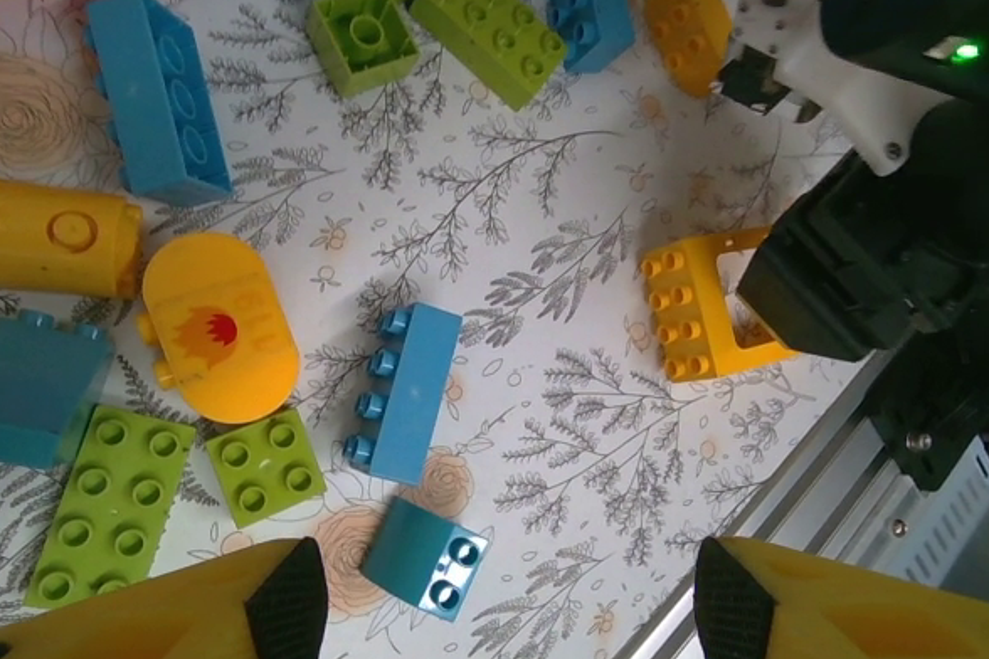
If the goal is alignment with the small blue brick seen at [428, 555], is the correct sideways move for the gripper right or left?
left

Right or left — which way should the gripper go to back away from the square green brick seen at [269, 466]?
right

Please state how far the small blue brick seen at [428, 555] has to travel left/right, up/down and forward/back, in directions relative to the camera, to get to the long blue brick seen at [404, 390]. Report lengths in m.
left: 0.008 meters, up: 0.059 meters, back: 0.002 meters

